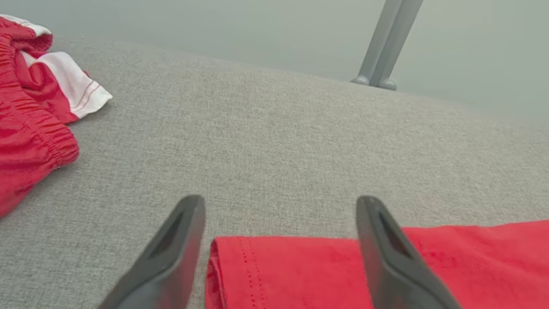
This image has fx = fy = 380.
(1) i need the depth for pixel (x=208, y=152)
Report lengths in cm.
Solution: 26.4 centimetres
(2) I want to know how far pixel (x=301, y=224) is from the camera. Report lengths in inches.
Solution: 9.0 inches
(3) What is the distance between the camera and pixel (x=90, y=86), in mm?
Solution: 267 millimetres
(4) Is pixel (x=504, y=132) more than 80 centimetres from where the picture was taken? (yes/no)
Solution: no
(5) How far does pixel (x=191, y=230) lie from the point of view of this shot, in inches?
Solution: 3.7 inches
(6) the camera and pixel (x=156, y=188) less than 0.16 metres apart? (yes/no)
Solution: no
